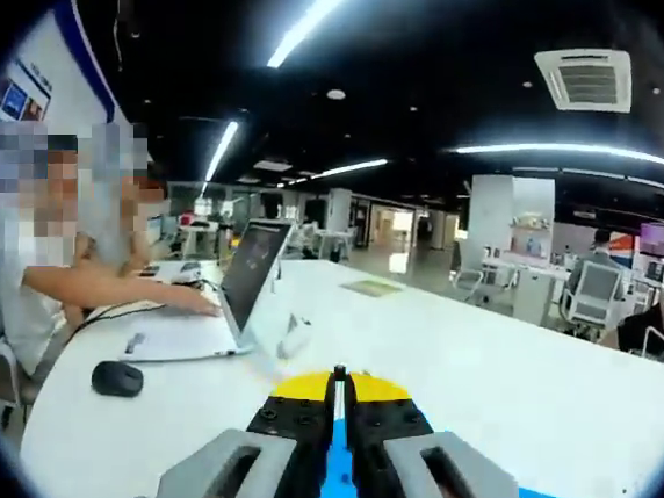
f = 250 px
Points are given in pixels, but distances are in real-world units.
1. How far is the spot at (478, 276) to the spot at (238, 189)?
4.78m
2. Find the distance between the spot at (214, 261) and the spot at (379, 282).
0.88m
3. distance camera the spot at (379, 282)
1.08m
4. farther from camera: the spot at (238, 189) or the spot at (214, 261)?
the spot at (238, 189)
